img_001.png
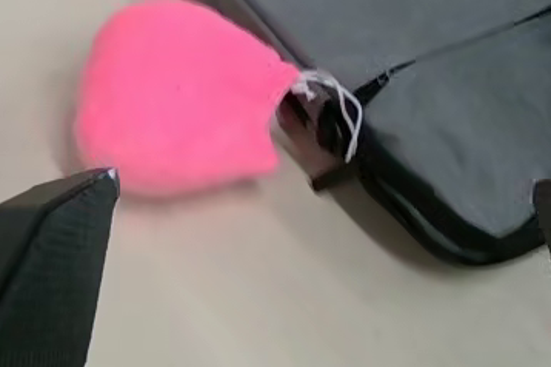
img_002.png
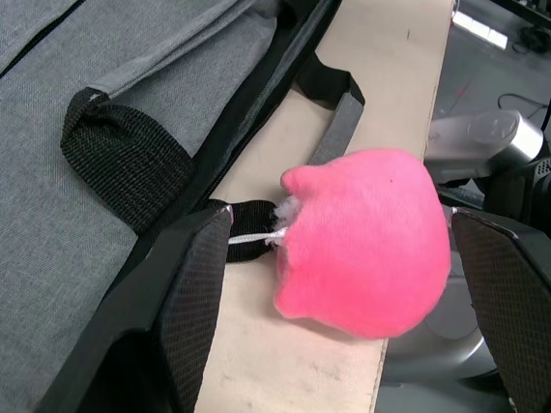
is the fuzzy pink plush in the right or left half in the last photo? right
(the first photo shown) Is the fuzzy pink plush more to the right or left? left
